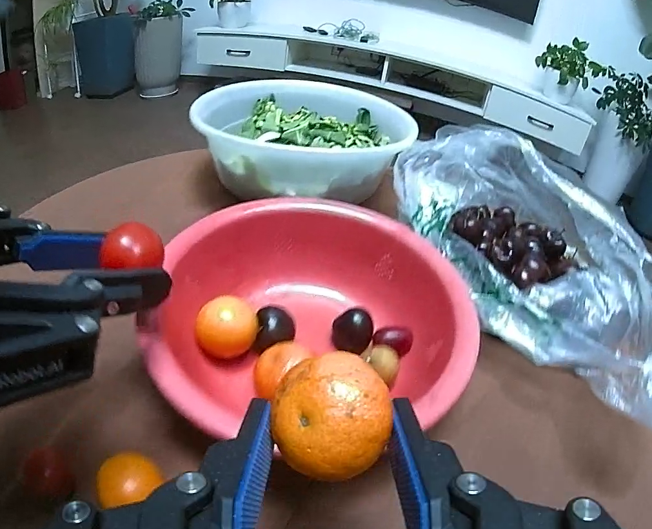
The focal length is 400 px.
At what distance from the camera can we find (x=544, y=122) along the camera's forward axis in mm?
1605

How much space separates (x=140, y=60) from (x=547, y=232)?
231.9 cm

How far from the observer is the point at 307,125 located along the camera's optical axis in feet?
1.329

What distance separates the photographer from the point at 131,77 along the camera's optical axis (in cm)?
210.0

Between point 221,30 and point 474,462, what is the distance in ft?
7.067

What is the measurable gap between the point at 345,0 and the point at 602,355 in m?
2.179

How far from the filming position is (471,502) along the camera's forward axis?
0.064m

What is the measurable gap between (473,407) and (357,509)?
0.107m

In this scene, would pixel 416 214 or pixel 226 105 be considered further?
pixel 226 105

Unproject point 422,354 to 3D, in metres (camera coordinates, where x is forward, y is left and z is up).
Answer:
(0.238, -0.060, -0.056)

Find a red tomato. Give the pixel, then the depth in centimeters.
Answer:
[46, 471], 14.3 centimeters

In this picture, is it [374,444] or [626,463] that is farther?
[626,463]

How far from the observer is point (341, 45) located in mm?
1711

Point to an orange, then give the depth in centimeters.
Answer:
(333, 416), 9.8 centimeters

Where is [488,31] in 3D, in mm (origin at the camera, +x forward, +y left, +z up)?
(1694, -833, 1248)

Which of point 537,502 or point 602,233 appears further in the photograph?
point 602,233

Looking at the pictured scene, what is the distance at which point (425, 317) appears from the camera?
250 mm

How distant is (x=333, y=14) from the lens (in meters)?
1.860

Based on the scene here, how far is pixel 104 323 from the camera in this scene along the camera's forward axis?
25.2 centimetres
